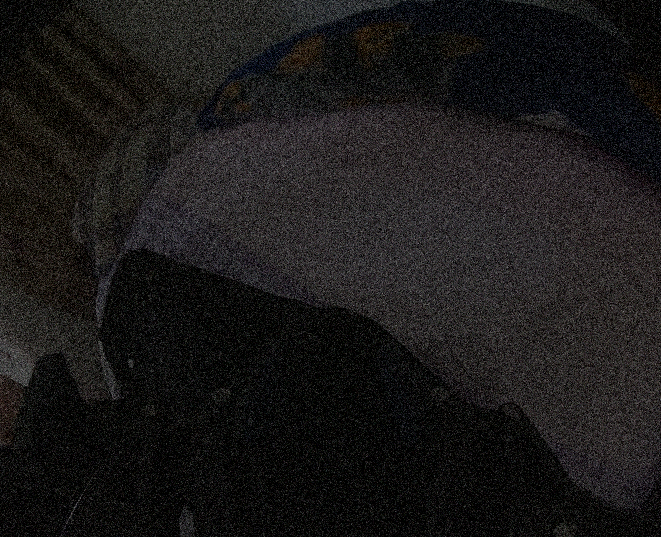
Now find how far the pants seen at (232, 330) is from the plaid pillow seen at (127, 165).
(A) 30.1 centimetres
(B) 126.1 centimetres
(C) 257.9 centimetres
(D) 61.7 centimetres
(D) 61.7 centimetres
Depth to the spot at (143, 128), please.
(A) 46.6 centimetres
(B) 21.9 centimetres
(A) 46.6 centimetres
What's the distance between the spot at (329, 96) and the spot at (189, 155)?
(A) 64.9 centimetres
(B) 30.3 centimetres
(B) 30.3 centimetres
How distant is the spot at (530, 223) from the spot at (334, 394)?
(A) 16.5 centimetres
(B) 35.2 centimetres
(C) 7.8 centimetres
(A) 16.5 centimetres
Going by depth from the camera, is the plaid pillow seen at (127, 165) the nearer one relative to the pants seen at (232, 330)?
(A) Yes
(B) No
(B) No
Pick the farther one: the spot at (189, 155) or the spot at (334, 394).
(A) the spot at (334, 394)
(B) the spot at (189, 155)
(B) the spot at (189, 155)
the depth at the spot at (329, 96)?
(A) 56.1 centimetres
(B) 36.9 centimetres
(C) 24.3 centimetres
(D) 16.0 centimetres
(C) 24.3 centimetres
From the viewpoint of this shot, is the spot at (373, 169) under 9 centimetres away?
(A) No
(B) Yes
(A) No
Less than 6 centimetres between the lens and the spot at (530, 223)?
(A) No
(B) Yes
(A) No
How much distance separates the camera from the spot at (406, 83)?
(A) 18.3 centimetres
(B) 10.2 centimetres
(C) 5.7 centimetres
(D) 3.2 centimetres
(A) 18.3 centimetres
